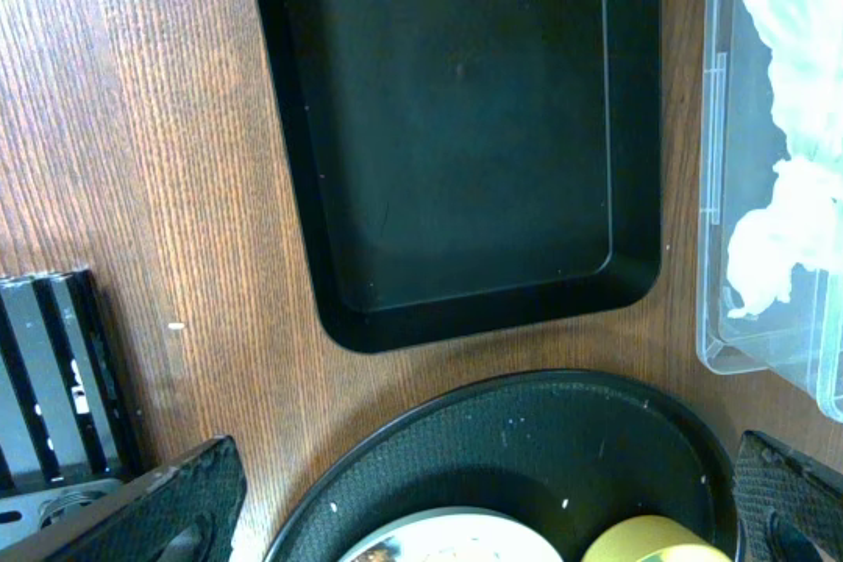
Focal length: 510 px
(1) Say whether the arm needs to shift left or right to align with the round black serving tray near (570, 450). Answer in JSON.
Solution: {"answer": "right"}
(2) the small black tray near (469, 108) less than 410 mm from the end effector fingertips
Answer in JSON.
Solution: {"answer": true}
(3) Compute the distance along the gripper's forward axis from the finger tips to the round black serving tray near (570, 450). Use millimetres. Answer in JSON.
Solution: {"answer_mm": 194}
